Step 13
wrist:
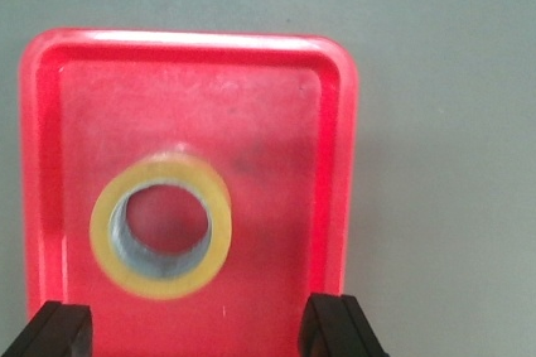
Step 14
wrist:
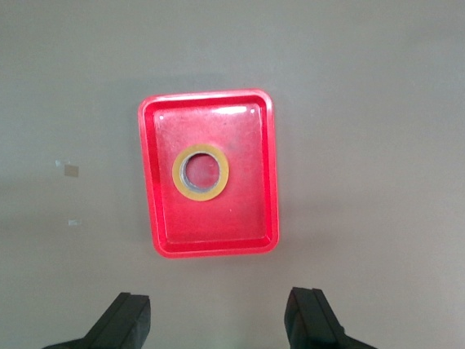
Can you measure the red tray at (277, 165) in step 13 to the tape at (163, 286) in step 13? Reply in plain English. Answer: Roughly 13.8 centimeters.
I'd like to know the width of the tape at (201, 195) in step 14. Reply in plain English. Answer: It's about 11.0 centimeters across.
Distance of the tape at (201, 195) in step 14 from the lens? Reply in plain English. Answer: 62.9 centimeters.
